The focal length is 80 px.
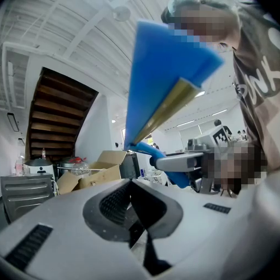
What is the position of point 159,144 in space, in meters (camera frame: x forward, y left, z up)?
(6.943, -1.641, -0.345)

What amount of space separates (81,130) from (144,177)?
218.7 cm

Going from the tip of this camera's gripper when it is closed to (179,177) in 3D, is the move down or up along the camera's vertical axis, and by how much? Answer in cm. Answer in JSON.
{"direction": "down", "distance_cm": 3.9}

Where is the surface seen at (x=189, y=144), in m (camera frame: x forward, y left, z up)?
(0.216, -0.138, -0.013)

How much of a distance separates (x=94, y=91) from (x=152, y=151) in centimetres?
213.9

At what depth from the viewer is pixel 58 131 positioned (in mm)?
1443

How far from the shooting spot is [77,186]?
68.5 cm

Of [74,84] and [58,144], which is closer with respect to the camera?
[74,84]

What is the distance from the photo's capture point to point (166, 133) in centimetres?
685.3

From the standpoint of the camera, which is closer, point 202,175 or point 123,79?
point 202,175

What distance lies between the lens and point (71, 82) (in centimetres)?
111.2

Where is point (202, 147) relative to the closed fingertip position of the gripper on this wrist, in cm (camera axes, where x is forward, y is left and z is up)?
(5.9, -15.0, 3.4)

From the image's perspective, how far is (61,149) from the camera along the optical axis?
6.058 ft

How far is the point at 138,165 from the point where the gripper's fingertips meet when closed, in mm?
2154

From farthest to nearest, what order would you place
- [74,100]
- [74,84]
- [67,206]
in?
[74,100] > [74,84] > [67,206]

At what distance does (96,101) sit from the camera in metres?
1.858

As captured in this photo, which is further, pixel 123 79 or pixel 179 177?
pixel 123 79

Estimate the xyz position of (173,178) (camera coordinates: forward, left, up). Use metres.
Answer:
(0.184, -0.081, -0.092)

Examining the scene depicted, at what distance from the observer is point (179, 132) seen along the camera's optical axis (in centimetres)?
647.3

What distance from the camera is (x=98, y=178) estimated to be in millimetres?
804

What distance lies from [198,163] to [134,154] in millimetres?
2126

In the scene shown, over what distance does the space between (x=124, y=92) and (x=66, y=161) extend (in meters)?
2.217

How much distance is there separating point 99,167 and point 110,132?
2.292ft

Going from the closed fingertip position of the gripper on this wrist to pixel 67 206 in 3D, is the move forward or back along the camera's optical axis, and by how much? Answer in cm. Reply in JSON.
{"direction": "back", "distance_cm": 6.9}

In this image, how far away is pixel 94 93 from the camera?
1610mm

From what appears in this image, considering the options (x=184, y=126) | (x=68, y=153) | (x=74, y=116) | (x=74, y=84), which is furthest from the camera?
(x=184, y=126)

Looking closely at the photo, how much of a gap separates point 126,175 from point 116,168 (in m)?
0.654
